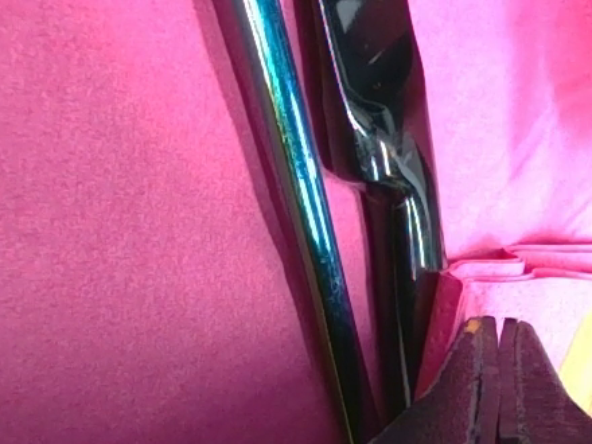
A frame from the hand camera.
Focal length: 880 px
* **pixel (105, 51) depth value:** 0.085 m.
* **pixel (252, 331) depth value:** 0.110 m.
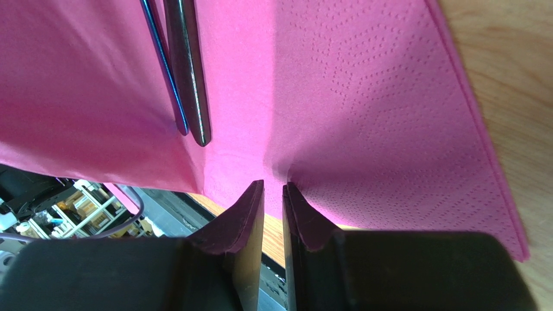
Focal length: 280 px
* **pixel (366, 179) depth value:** 0.109 m.
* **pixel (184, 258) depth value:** 0.037 m.
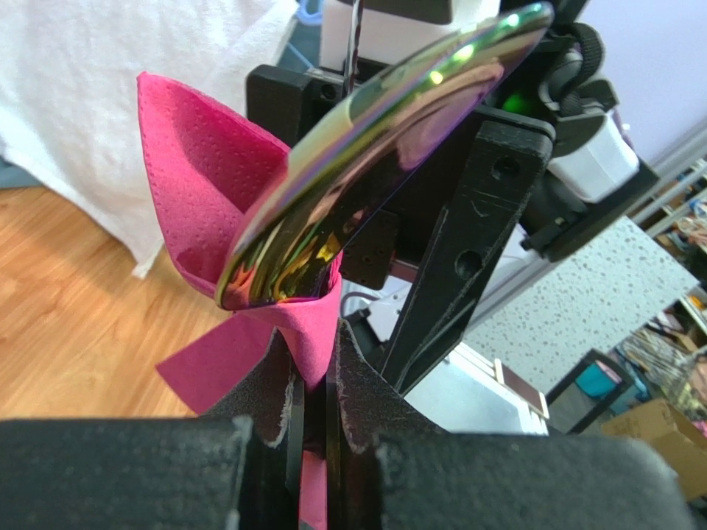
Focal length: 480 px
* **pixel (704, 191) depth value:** 4.340 m.
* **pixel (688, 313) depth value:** 4.130 m.
